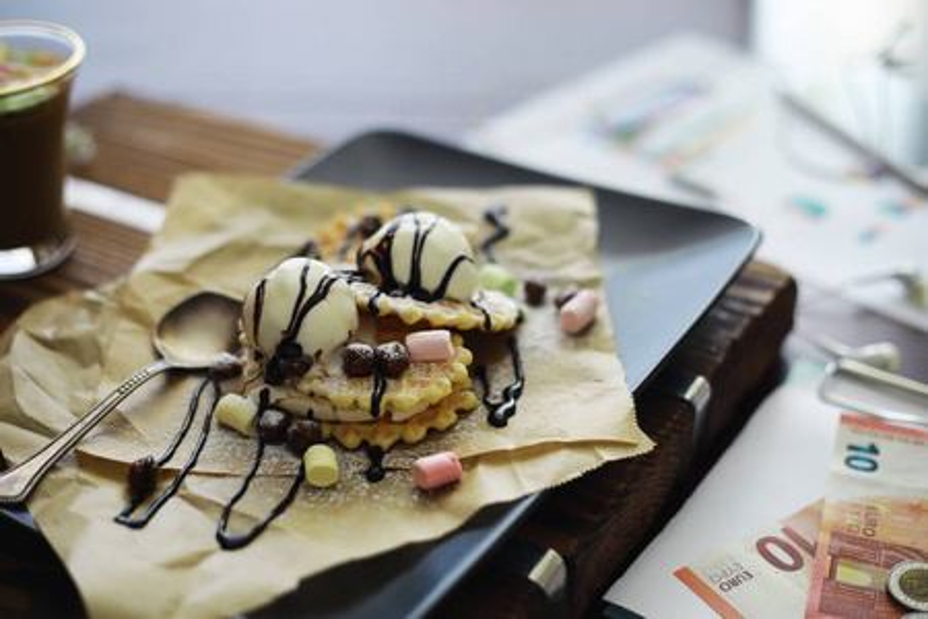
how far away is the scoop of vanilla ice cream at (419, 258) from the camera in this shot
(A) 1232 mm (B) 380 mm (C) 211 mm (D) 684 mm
D
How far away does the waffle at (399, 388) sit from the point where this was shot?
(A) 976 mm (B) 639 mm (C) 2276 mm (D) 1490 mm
B
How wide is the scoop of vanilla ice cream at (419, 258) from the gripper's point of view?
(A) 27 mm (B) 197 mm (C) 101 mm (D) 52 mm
D
